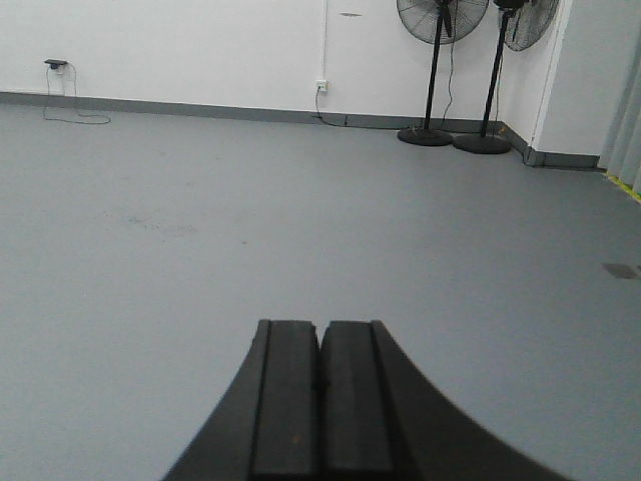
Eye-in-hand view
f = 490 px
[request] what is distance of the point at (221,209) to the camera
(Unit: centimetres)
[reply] The point at (221,209) is at a depth of 241.5 centimetres.
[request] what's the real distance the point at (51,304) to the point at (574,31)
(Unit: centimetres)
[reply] Measured point to point, the point at (51,304) and the point at (574,31) are 292.0 centimetres apart.
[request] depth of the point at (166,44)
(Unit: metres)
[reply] The z-distance from the camera to the point at (166,44) is 3.738 metres.
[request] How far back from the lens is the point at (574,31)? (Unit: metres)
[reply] Seen from the camera, the point at (574,31) lies at a depth of 2.803 metres.
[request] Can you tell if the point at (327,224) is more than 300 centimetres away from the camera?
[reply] no
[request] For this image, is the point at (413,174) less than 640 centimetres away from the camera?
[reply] yes
